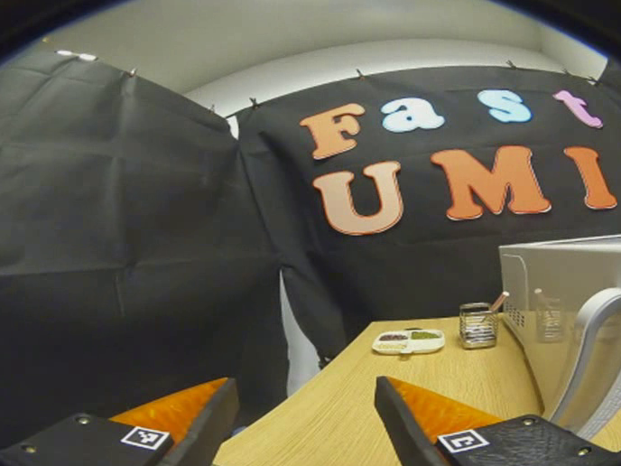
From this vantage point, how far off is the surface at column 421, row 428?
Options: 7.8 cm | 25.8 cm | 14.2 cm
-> 7.8 cm
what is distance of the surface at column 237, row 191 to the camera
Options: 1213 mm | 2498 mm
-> 1213 mm
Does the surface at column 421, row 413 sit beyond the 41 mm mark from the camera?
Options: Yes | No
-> Yes
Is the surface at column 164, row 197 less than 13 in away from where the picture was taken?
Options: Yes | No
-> No
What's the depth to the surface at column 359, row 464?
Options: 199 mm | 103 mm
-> 199 mm
